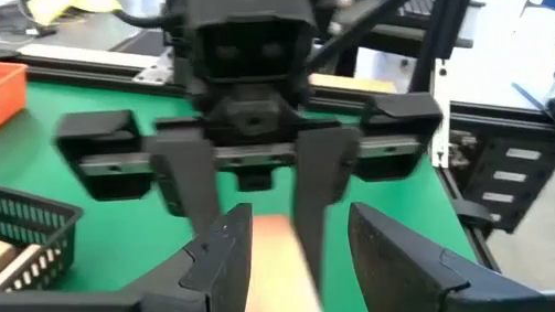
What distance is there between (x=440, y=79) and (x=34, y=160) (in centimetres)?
49.7

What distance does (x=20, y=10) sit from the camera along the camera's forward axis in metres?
3.416

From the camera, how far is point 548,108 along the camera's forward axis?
1.756ft

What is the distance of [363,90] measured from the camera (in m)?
0.584

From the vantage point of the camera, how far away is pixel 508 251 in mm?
1361

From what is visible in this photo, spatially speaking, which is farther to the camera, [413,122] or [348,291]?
[348,291]

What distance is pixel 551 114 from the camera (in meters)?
0.527

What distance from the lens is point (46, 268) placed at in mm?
249

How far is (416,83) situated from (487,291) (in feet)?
1.546

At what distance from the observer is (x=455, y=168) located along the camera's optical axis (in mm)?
525

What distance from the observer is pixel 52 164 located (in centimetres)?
39.0

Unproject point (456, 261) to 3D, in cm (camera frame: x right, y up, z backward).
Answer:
(3.4, -2.0, -6.9)

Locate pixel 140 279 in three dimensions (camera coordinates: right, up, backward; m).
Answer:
(-0.025, -0.022, -0.063)

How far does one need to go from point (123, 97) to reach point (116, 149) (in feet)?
1.307

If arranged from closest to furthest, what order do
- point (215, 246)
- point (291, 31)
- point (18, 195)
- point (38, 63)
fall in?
1. point (215, 246)
2. point (291, 31)
3. point (18, 195)
4. point (38, 63)

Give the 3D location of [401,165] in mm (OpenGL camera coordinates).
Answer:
(73, -6, -215)

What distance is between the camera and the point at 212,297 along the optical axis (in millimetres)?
60

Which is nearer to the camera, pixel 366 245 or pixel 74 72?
pixel 366 245

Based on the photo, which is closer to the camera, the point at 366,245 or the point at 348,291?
the point at 366,245

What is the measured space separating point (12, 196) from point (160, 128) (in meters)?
0.182

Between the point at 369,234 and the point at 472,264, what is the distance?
25 millimetres

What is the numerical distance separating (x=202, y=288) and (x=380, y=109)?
0.141 meters

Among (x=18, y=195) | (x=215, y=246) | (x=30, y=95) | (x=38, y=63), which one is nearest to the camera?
(x=215, y=246)
